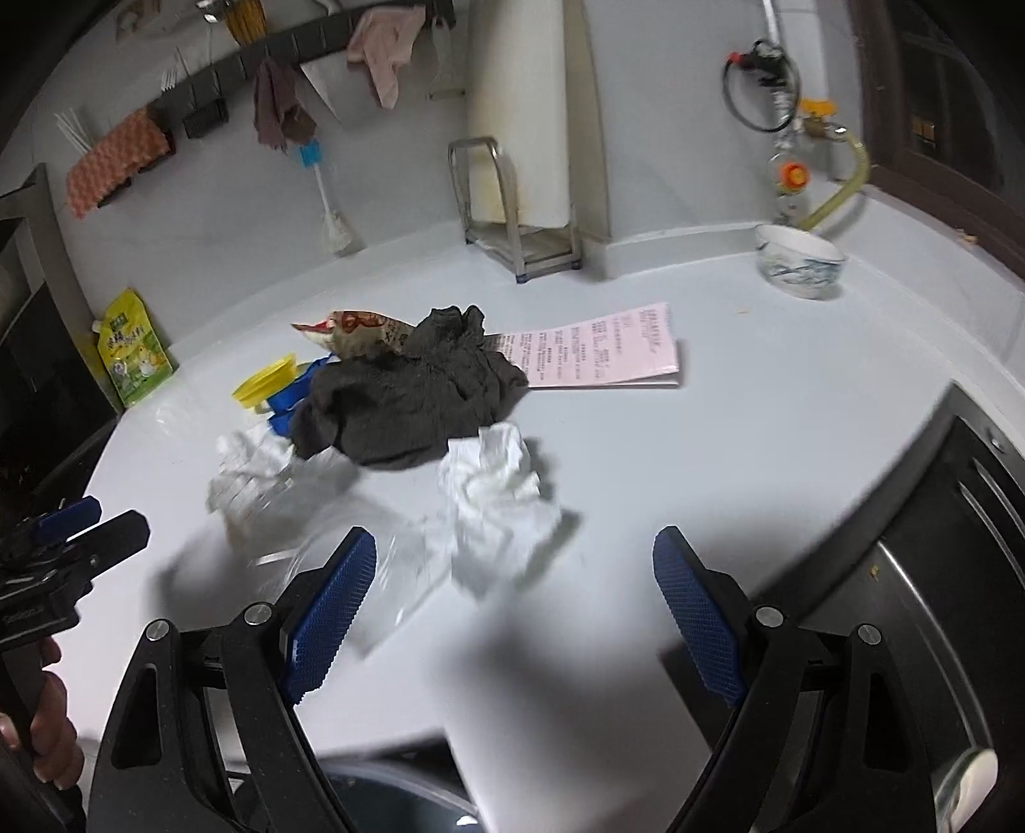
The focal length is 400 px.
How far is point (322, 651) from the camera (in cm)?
7.3
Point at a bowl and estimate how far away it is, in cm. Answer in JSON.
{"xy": [799, 261], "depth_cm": 29.7}
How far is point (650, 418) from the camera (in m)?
0.24
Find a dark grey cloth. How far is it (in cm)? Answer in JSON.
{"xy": [389, 409], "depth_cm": 21.1}
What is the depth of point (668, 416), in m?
0.24
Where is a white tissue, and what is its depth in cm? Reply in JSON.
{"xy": [496, 519], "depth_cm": 19.0}
